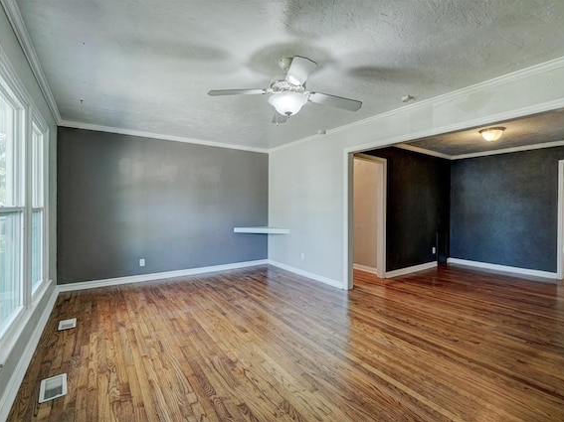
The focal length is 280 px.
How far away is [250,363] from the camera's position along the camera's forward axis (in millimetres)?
2308

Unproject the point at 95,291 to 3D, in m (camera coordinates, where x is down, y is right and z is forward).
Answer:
(1.20, -2.77, 4.29)

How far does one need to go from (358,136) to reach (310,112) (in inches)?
33.5

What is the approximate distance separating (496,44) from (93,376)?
3.94 meters

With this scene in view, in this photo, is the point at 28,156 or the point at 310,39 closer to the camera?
the point at 310,39

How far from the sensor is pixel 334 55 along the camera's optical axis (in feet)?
7.40

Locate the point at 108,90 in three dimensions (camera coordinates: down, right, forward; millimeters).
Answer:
(-1301, -1863, 3087)

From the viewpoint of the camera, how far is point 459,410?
173 centimetres

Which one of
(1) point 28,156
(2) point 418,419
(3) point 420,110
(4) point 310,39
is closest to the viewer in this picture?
(2) point 418,419

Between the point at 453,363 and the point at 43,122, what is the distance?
184 inches

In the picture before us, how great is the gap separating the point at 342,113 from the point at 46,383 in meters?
3.89

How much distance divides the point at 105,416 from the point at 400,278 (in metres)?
4.54

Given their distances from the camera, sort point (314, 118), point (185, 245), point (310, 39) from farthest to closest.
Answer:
1. point (185, 245)
2. point (314, 118)
3. point (310, 39)

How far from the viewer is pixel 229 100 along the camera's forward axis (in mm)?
3309

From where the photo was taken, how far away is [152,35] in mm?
2079

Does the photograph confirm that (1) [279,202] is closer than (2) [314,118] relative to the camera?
No

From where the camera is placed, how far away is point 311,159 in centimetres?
503

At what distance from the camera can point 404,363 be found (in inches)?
88.7

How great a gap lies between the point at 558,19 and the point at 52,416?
4.08 meters

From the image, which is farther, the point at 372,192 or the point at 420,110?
the point at 372,192

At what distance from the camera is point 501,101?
2.56 meters

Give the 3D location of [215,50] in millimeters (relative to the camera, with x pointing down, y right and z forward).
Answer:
(-1276, -523, 2233)

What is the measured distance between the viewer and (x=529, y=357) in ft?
7.60
